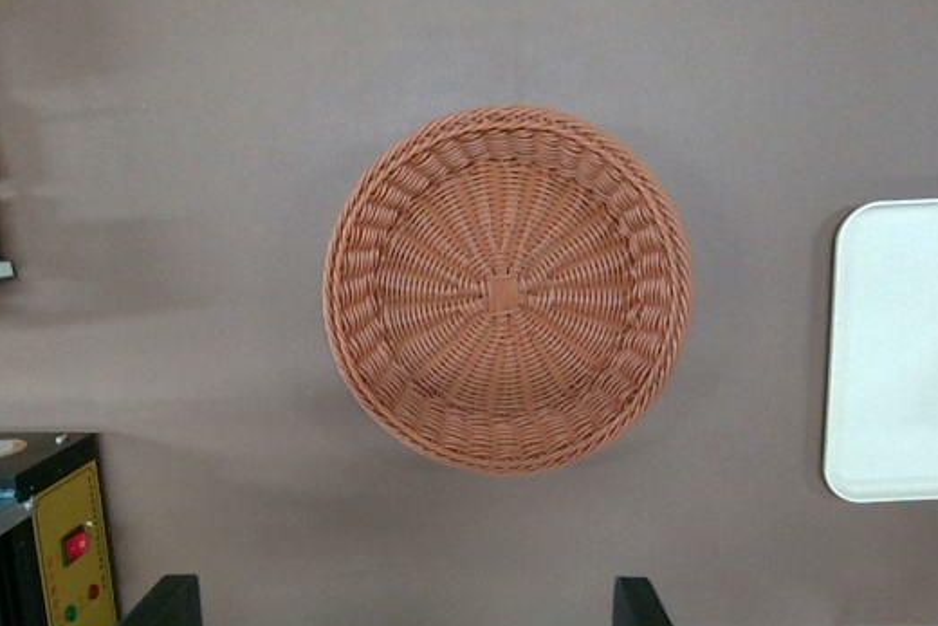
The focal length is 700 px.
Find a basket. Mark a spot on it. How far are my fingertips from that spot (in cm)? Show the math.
Where the fingertips would meet: at (413, 587), depth ≈ 16.3 cm
Basket: at (509, 282), depth ≈ 59.6 cm
Ahead = object depth − fingertip depth = 59.6 − 16.3 = 43.3 cm
Right of the fingertips ≈ 5.0 cm
Down from the fingertips ≈ -12.1 cm
Distance = √(ahead² + right² + down²) = √(43.3² + 5.0² + (-12.1)²) = 45.2 cm
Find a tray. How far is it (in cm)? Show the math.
Position in the image: (926, 271)
Opposite edges: (930, 201), (930, 498)
Span in pixels = 498 − 201 = 297 px
True span ≈ 26.5 cm
Depth = focal length × true span ÷ span in pixels = 700 × 26.5 ÷ 297 = 62.5 cm
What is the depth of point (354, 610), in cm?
67.8
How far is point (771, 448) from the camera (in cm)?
63.0
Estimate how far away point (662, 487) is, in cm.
64.1
